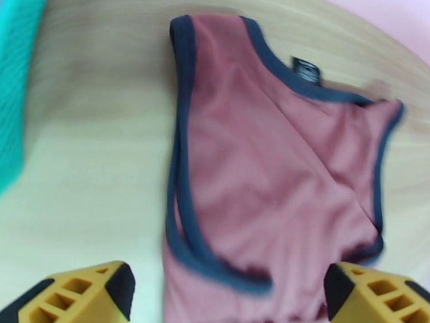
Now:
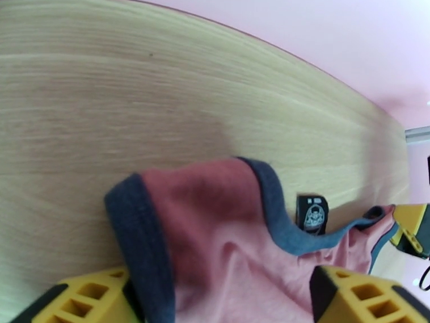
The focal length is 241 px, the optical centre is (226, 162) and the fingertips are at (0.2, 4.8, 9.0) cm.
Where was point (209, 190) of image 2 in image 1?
[216, 22]
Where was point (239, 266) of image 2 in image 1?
[238, 72]
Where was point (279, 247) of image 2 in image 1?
[267, 69]
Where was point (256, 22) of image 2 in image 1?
out of view
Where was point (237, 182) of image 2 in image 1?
[232, 21]
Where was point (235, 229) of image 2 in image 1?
[234, 48]
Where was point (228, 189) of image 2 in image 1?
[226, 22]
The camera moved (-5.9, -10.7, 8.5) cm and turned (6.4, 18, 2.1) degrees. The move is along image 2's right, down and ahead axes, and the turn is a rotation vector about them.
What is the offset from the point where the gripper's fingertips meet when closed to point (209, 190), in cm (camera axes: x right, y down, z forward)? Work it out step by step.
In image 1: (216, 22)
Lens distortion: too large to triangulate
Estimated depth ≈ 8.9 cm
Right of the camera = (x − centre x) × depth / focal length = (209 − 226) × 8.9 / 241 = -0.6 cm
Down from the camera = (y − centre y) × depth / focal length = (190 − 162) × 8.9 / 241 = 1.0 cm
Offset = (right, down, depth) − fingertips = (-0.6, 1.0, 8.9) − (0.2, 4.8, 9.0) = (-0.8, -3.8, -0.1) cm
Is that point where the fingertips would close? no
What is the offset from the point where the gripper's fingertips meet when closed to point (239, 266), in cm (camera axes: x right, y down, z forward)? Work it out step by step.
In image 1: (238, 72)
Lens distortion: too large to triangulate
Estimated depth ≈ 11.2 cm
Right of the camera ≈ 0.7 cm
Down from the camera ≈ 5.2 cm
Offset = (right, down, depth) − fingertips = (0.7, 5.2, 11.2) − (0.2, 4.8, 9.0) = (0.5, 0.4, 2.2) cm
Is that point where the fingertips would close? no
